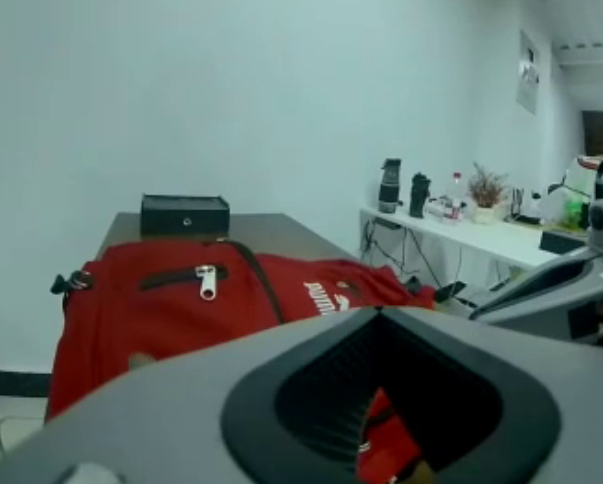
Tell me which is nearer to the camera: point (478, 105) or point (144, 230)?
point (144, 230)

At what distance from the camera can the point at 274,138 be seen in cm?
99.2

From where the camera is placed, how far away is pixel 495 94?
142.5 cm

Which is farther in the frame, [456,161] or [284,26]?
[456,161]

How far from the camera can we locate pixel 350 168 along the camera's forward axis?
118.3cm

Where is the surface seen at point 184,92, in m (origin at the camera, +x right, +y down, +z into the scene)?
(-0.395, -0.454, 0.806)

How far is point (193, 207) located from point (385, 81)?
997 millimetres

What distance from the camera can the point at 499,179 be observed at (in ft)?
3.340

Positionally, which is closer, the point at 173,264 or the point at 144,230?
the point at 173,264

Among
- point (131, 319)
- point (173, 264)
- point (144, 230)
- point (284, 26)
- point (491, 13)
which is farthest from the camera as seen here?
point (491, 13)

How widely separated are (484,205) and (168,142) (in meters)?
1.285

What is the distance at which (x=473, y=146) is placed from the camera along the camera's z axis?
1.595 metres

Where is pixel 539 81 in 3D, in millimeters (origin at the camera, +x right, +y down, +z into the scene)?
(1988, -1296, 1527)

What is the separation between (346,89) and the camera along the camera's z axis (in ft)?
3.412

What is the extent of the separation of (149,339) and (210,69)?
88.2 cm

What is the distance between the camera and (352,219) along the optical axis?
1.280m

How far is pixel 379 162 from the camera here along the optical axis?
124.9cm

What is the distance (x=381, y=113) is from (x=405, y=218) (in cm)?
51.5

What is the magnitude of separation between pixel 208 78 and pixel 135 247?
2.483 feet

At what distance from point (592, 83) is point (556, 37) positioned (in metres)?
0.964

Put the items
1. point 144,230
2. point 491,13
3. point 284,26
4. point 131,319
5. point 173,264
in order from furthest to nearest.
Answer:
point 491,13 > point 284,26 > point 144,230 > point 173,264 > point 131,319

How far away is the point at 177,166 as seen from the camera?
2.891 feet

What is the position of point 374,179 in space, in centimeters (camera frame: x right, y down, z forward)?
(34.1, -29.3, 126.3)
